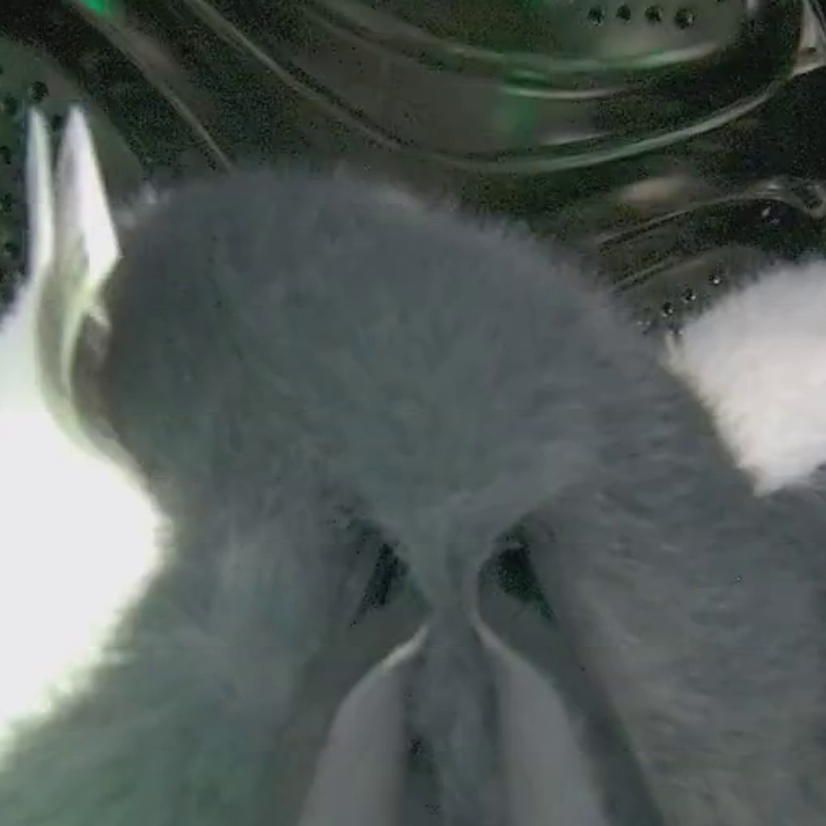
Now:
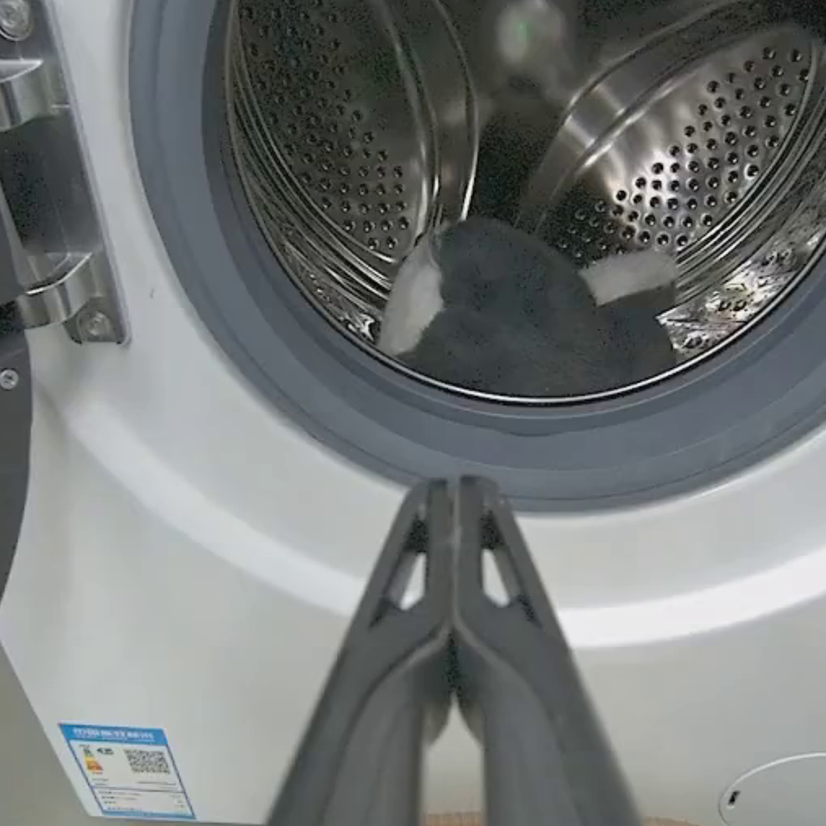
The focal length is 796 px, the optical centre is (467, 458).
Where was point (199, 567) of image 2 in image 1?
out of view
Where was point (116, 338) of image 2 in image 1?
out of view
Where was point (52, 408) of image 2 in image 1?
out of view
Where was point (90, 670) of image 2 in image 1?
out of view
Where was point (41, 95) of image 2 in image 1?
out of view
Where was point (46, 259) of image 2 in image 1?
out of view
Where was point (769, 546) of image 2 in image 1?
out of view
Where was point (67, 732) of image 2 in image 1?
out of view
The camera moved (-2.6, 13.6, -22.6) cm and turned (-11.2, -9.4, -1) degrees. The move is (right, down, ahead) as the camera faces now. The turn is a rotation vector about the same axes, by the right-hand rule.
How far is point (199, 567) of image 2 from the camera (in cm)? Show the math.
In image 1: out of view, so can't triangulate
Estimated depth ≈ 41.6 cm
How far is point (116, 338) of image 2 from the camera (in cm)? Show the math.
In image 1: out of view, so can't triangulate
Estimated depth ≈ 35.8 cm
